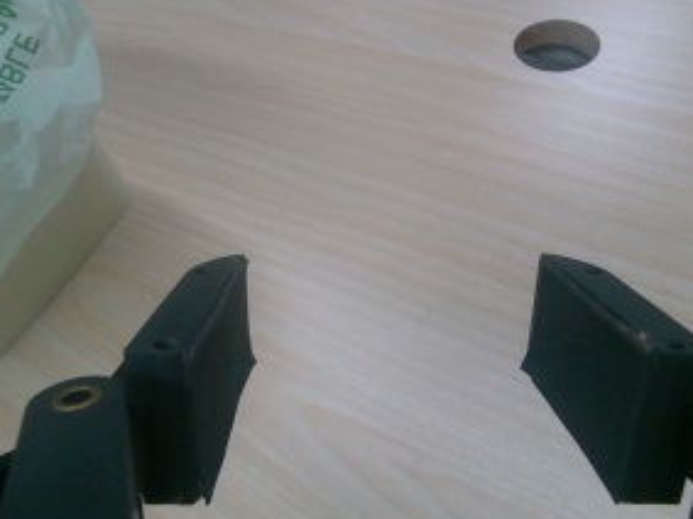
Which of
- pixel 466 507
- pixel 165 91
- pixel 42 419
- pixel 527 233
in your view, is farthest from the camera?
pixel 165 91

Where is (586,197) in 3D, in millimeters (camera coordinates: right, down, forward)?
(119, -31, 264)

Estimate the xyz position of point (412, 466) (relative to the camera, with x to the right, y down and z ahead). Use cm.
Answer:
(2.6, 8.3, 21.3)

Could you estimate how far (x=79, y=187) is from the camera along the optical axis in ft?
0.89

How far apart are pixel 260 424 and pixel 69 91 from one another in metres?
0.15

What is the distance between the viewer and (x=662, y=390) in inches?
2.77

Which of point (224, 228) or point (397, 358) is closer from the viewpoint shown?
point (397, 358)

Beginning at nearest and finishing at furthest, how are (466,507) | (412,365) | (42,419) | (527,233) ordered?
(42,419) → (466,507) → (412,365) → (527,233)

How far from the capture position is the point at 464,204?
10.79 inches

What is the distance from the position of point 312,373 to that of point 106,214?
154 millimetres

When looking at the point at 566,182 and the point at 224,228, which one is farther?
the point at 224,228

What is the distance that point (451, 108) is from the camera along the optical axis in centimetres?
31.2

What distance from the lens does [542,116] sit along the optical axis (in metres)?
0.30

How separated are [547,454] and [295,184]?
185 millimetres

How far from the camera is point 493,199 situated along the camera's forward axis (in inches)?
10.74

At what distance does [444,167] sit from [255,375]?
0.15 m

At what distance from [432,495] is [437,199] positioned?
143 millimetres

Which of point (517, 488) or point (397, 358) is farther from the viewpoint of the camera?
point (397, 358)

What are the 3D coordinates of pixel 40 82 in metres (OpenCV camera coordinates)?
(-0.110, -0.064, 0.188)

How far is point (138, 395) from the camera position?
2.72 inches

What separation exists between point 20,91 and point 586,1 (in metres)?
0.33

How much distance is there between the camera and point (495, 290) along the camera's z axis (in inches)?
9.70

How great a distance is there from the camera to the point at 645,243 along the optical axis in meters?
0.24
